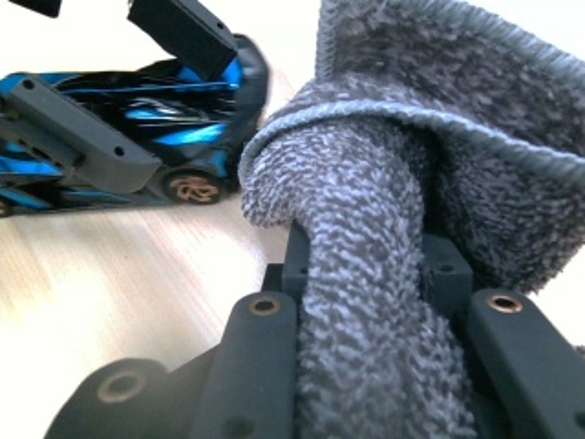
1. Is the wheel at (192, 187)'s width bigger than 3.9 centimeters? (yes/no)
No.
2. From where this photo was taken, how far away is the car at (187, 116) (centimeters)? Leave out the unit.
15.4
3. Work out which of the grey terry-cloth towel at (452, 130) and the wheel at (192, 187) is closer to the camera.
grey terry-cloth towel
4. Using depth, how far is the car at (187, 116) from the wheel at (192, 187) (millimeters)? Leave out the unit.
28
